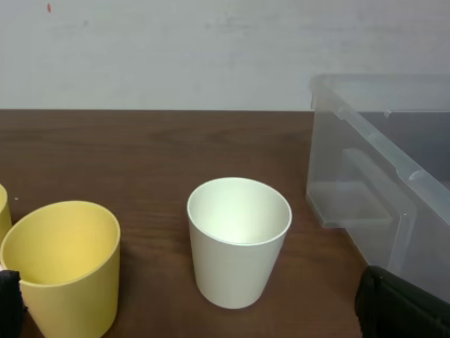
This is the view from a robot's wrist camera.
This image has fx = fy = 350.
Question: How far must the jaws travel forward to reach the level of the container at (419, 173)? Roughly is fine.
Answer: 11 centimeters

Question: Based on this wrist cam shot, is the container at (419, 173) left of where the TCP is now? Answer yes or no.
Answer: No

